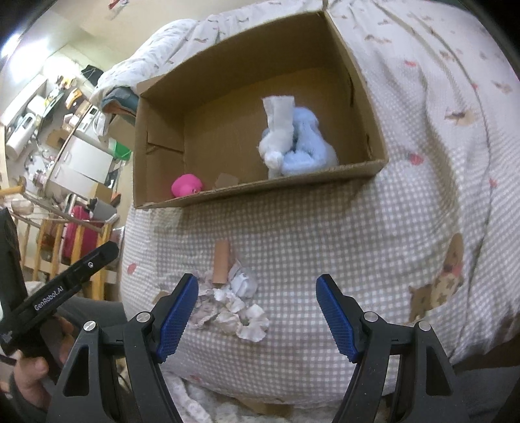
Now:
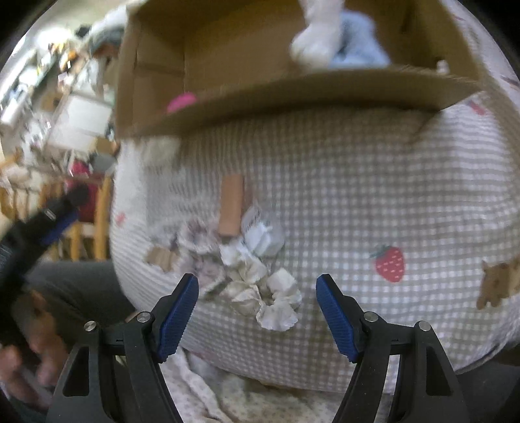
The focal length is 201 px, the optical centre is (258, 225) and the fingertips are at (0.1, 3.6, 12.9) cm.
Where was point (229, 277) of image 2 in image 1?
[219, 312]
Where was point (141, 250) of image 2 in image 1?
[150, 294]
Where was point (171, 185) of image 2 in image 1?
[176, 246]
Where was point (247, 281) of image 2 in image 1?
[231, 311]
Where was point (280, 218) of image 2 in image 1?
[255, 271]
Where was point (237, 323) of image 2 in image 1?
[226, 345]
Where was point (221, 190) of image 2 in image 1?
[214, 251]
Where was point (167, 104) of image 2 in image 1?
[172, 183]
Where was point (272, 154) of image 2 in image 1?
[248, 226]
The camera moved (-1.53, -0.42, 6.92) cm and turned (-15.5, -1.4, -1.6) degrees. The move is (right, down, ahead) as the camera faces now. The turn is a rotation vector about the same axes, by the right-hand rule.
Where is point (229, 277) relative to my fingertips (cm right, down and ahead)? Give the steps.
Same point in image 1: (219, 312)
Lens distortion: too large to triangulate
Estimated depth ≈ 15.3 cm
Right of the camera ≈ -2.3 cm
Down from the camera ≈ 4.1 cm
Offset = (right, down, depth) - fingertips = (-2.3, 4.1, 15.3) - (0.1, 3.6, 12.9) = (-2.4, 0.5, 2.4) cm
Between the fingers? no
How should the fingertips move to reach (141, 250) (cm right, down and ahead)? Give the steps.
Same point in image 1: (150, 294)
Lens distortion: too large to triangulate
Estimated depth ≈ 22.3 cm
Right of the camera ≈ -14.9 cm
Down from the camera ≈ 3.1 cm
Offset = (right, down, depth) - fingertips = (-14.9, 3.1, 22.3) - (0.1, 3.6, 12.9) = (-15.0, -0.5, 9.4) cm
Between the fingers? no
